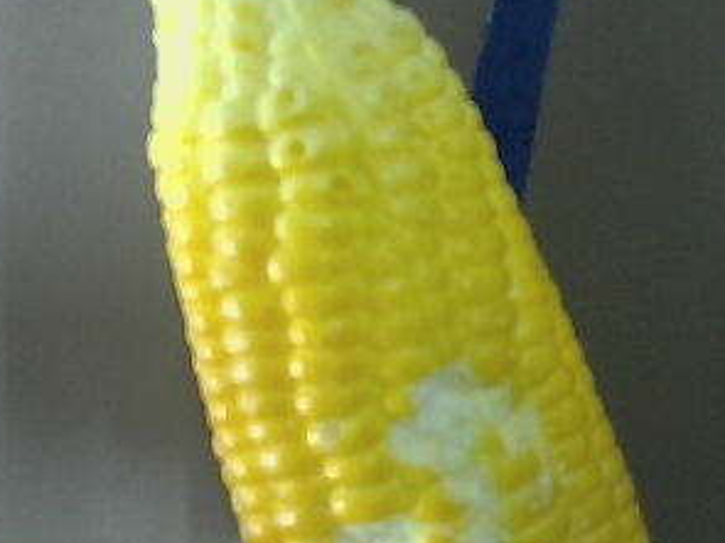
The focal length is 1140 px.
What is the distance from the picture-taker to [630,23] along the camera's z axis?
0.522 ft

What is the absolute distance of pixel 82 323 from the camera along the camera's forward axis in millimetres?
172

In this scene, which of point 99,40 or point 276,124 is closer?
point 276,124

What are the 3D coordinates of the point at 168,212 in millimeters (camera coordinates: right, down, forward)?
(-23, -7, 135)

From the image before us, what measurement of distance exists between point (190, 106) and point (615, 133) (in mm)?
67

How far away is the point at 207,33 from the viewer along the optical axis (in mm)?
126

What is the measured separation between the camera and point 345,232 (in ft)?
0.413

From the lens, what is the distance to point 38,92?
0.162m

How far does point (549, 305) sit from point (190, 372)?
0.061 metres

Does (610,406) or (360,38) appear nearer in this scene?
(360,38)

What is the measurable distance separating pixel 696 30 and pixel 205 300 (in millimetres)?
81

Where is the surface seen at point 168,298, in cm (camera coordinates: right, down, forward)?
(-2.8, 0.4, 17.1)

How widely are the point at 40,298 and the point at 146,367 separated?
0.018 m

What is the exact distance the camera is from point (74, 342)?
0.172 m

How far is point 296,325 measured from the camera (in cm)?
12.7

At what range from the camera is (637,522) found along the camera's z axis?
148 millimetres

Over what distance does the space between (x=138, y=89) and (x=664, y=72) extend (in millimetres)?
75

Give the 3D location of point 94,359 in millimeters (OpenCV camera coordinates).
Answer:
(-39, 13, 173)

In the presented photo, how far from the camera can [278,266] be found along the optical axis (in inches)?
4.97

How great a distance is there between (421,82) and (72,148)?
0.060 metres

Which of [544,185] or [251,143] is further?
[544,185]
